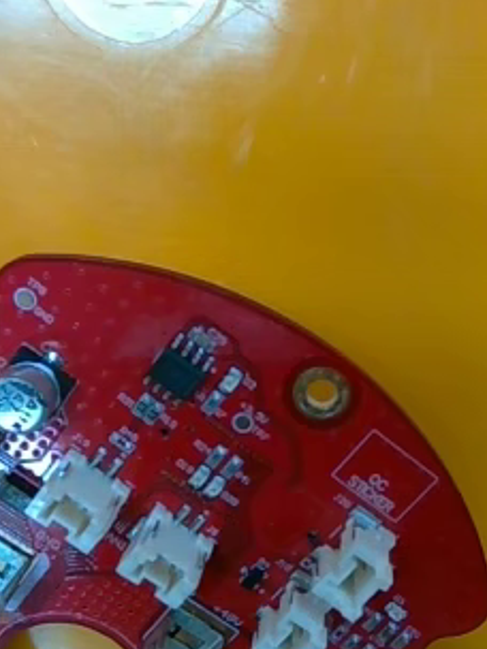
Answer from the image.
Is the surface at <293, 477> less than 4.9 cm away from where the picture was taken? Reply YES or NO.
NO
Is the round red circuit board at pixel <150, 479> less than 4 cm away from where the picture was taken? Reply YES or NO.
NO
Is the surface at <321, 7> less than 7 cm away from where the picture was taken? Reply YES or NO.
NO
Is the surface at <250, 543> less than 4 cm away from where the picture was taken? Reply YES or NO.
NO
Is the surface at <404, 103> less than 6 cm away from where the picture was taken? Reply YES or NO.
NO
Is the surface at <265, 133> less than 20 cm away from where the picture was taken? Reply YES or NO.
YES
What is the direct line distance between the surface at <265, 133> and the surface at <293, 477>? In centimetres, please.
Around 3.9 cm.
